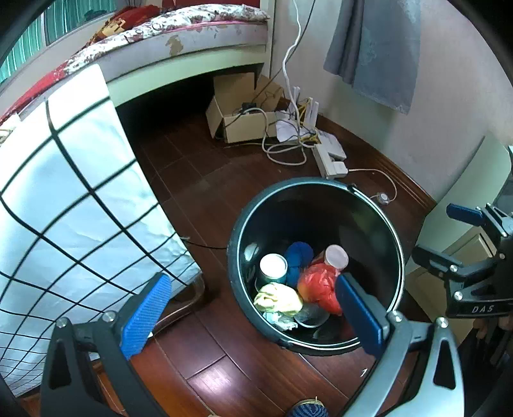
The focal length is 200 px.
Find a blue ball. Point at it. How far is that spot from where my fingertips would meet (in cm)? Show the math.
Where the fingertips would meet: at (249, 269), depth ≈ 13.1 cm
Blue ball: at (298, 256), depth ≈ 38.1 cm
Ahead = object depth - fingertip depth = 38.1 - 13.1 = 25.0 cm
Right of the fingertips ≈ 9.6 cm
Down from the fingertips ≈ 4.1 cm
Total distance = sqrt(ahead^2 + right^2 + down^2) = sqrt(25.0^2 + 9.6^2 + 4.1^2) = 27.1 cm
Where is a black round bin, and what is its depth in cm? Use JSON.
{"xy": [243, 224], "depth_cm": 24.0}
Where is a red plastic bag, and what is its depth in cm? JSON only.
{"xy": [316, 285], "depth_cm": 31.2}
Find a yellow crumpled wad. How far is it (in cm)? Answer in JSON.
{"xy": [279, 298], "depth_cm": 32.7}
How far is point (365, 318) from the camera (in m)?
0.069
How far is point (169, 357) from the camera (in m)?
0.331
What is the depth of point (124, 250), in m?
0.124
